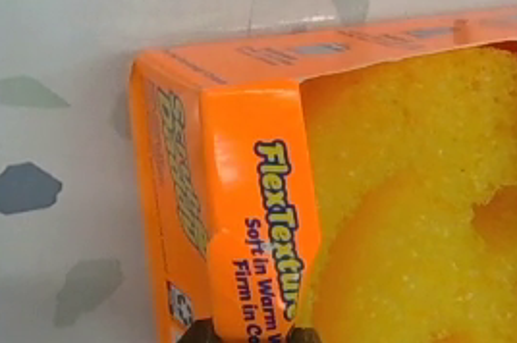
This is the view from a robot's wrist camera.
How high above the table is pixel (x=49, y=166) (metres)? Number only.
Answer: 0.000
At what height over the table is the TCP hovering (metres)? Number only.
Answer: 0.042
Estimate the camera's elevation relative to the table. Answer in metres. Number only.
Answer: 0.168
